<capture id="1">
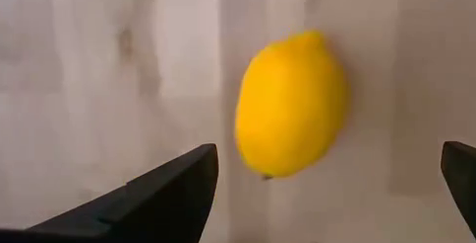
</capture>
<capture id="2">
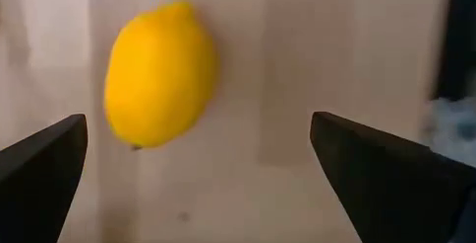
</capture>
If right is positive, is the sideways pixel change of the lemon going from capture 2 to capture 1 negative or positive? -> Positive.
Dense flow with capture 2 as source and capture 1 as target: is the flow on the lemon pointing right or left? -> Right.
